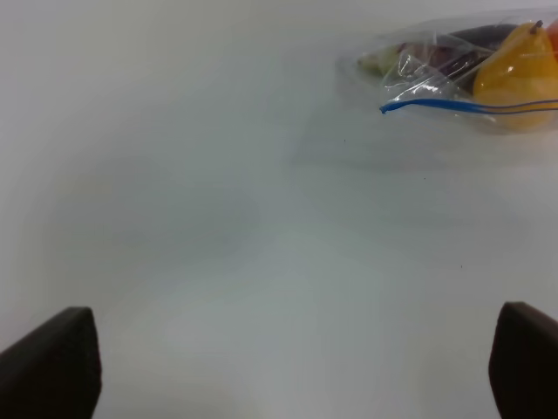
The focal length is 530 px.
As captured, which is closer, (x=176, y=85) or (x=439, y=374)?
(x=439, y=374)

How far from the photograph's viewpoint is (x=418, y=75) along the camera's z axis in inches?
19.46

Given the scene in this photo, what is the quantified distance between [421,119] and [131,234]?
25.9 cm

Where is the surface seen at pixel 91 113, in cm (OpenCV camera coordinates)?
(-16.6, -8.2, 47.5)

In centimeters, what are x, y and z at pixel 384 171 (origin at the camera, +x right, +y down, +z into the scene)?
(8.5, -2.8, 42.2)

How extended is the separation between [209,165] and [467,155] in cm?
20.8

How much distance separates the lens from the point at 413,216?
1.290ft

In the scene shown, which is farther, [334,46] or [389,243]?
[334,46]

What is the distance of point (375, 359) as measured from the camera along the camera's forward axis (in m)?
0.329

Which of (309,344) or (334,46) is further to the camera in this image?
(334,46)

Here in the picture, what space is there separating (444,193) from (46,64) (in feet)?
1.287

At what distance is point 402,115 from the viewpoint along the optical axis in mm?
462

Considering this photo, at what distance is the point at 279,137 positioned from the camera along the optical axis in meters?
0.449

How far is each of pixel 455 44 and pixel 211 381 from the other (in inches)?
14.53

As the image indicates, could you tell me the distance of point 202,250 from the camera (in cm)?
38.0

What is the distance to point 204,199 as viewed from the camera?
1.343 feet

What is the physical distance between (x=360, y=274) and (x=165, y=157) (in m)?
0.189

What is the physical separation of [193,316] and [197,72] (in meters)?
0.255

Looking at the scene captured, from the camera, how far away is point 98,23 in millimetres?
562

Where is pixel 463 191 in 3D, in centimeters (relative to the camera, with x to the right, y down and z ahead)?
(14.1, -1.1, 40.6)

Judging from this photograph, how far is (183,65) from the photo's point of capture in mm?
515
